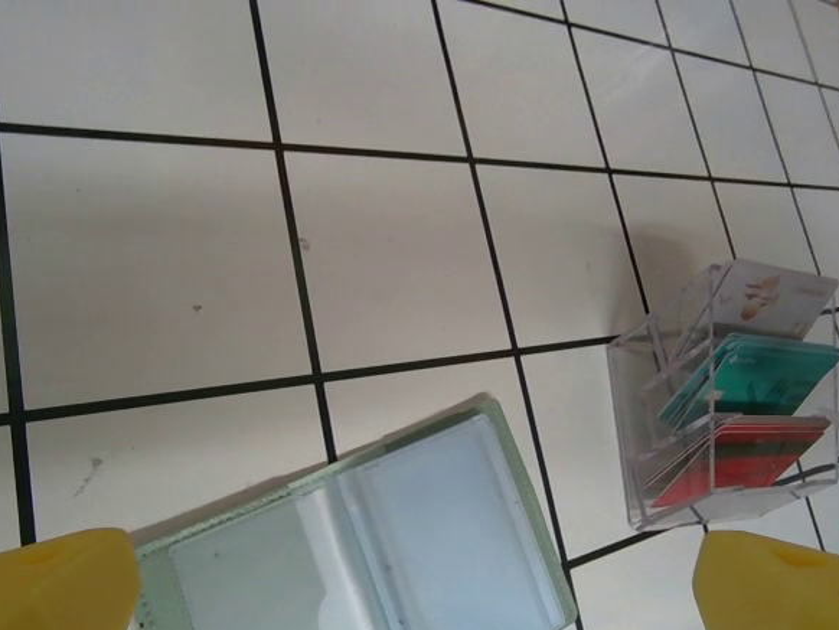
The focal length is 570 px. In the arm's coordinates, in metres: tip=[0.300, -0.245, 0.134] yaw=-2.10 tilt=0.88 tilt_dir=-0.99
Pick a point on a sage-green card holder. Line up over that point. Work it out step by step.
Sage-green card holder: at (400, 570)
Where the gripper would land: (246, 539)
Offset right in the picture ≈ 0.059 m
Offset up in the picture ≈ -0.011 m
Picture right, in the arm's axes = (cos(yaw), sin(yaw)) = (cos(-2.10), sin(-2.10)) = (-0.505, -0.863)
Picture up, in the arm's axes = (-sin(yaw), cos(yaw)) = (0.863, -0.505)
Move = offset right * picture right + offset up * picture up = 0.059 * (-0.505, -0.863) + (-0.011) * (0.863, -0.505) = (-0.039, -0.045) m
Goal = tip + move = (0.300, -0.245) + (-0.039, -0.045) = (0.261, -0.290) m
Length of the move = sqrt((-0.039)^2 + (-0.045)^2) = 0.060 m
Already lined up (within 0.02 m)? 0.060 >= 0.02, so no
